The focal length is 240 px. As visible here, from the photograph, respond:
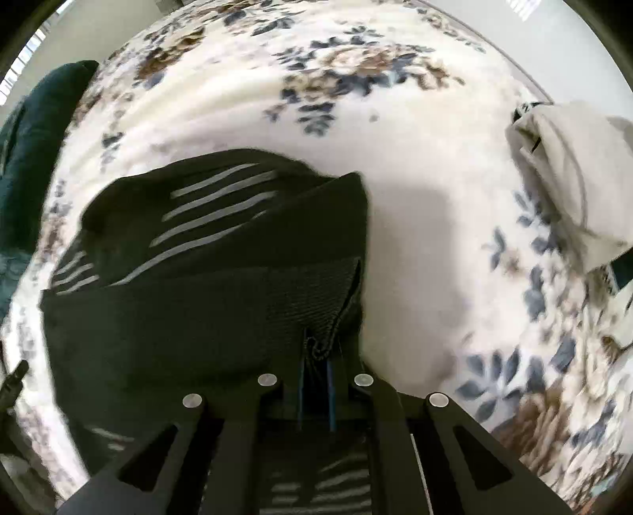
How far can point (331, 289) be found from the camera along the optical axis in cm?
11.8

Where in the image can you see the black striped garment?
[205,285]

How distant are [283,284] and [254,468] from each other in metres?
0.095

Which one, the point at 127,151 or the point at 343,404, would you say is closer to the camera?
the point at 343,404

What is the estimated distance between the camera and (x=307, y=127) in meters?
0.208

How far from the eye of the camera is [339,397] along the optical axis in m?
0.072

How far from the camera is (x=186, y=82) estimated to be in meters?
0.256

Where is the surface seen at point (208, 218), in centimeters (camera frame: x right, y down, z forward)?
(-9.2, -4.2, 18.9)

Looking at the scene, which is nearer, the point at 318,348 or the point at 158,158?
the point at 318,348

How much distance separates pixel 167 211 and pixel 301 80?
21.0 centimetres

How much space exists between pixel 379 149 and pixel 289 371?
19.2 cm

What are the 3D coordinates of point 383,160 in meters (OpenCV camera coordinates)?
(0.057, -0.093, 0.191)

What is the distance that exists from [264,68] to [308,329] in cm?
32.6

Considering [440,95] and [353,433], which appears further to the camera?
[440,95]

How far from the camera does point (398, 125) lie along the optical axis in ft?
0.643

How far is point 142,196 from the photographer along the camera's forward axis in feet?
0.687

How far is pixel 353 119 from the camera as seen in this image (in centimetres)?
20.3

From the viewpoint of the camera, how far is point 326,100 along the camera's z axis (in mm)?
213
